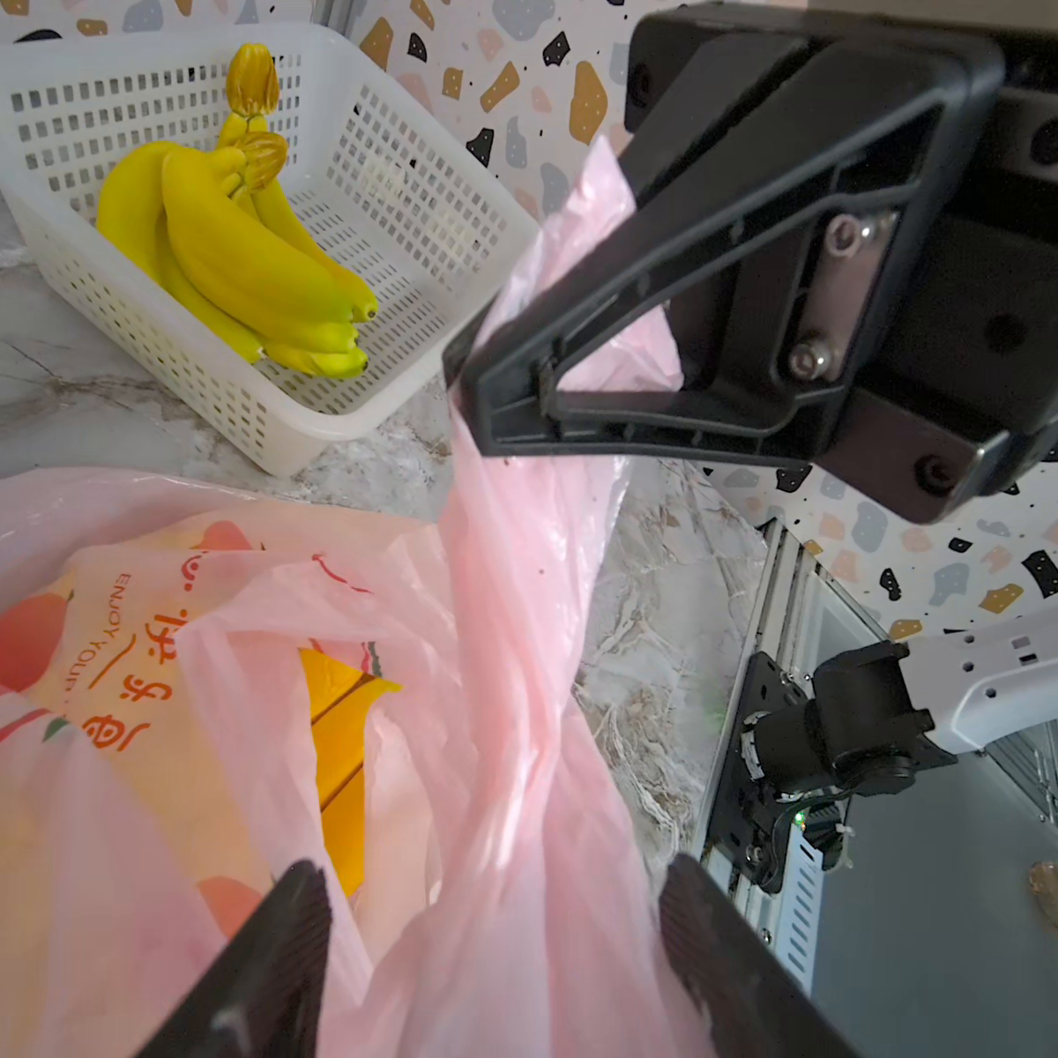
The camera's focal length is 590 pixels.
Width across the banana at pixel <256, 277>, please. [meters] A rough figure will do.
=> 0.06 meters
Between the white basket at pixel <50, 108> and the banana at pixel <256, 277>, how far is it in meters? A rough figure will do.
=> 0.14 meters
